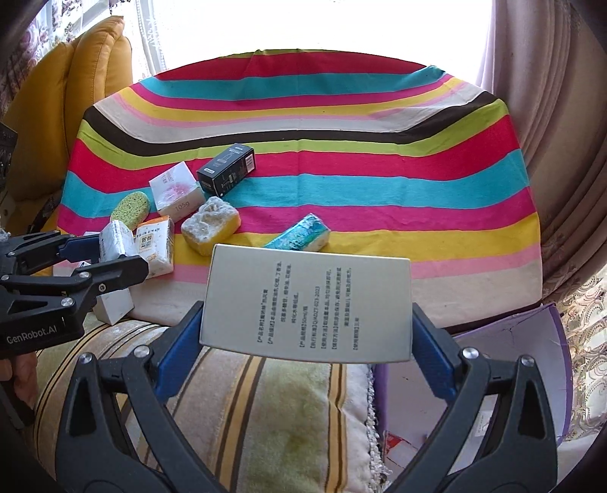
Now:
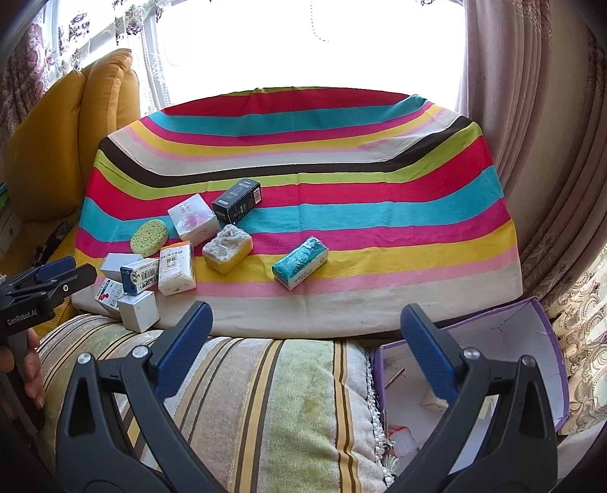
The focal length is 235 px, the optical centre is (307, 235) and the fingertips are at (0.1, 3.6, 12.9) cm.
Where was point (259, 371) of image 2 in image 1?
[236, 392]
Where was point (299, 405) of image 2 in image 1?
[284, 443]
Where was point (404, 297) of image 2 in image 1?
[418, 294]
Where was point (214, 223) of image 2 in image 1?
[197, 195]
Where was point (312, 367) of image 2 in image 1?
[303, 388]
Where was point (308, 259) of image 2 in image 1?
[304, 242]
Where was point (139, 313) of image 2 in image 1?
[108, 300]
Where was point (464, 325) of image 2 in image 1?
[481, 331]
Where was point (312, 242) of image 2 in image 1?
[310, 220]
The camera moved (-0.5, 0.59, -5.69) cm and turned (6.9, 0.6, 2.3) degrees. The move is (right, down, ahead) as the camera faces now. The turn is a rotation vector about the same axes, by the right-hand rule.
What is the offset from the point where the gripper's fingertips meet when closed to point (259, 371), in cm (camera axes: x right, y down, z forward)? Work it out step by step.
In image 1: (236, 392)
Lens distortion: too large to triangulate
Estimated depth ≈ 16.7 cm
Right of the camera ≈ -4.0 cm
Down from the camera ≈ 11.2 cm
From the fingertips = (right, down, depth) - fingertips = (-4.0, 11.2, 16.7) - (0.1, 3.6, 12.9) = (-4.1, 7.6, 3.8) cm
Would the fingertips close on that exact spot? no
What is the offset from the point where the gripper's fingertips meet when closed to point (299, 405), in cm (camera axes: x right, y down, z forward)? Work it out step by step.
In image 1: (284, 443)
Lens distortion: too large to triangulate
Estimated depth ≈ 13.8 cm
Right of the camera ≈ -0.6 cm
Down from the camera ≈ 12.4 cm
From the fingertips = (right, down, depth) - fingertips = (-0.6, 12.4, 13.8) - (0.1, 3.6, 12.9) = (-0.7, 8.8, 0.9) cm
Would the fingertips close on that exact spot? no
